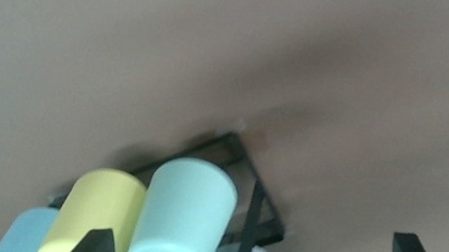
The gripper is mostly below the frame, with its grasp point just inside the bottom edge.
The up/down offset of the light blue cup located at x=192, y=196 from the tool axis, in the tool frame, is 0.059 m down.
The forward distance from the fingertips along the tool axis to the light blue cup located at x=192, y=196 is 0.192 m.
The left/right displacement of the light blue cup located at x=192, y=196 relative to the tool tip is 0.061 m to the left.
